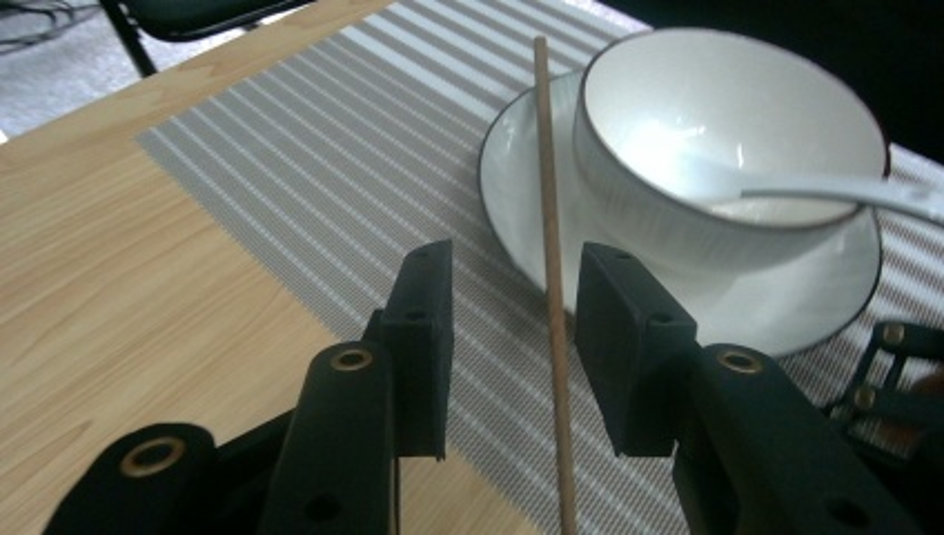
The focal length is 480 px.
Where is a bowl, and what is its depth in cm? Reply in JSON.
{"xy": [700, 99], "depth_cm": 21.8}
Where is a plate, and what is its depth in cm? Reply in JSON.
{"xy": [775, 308], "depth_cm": 20.6}
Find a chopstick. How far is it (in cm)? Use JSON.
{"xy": [542, 81], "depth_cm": 25.4}
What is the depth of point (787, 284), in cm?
21.3
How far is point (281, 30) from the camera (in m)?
0.336
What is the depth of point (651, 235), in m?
0.174
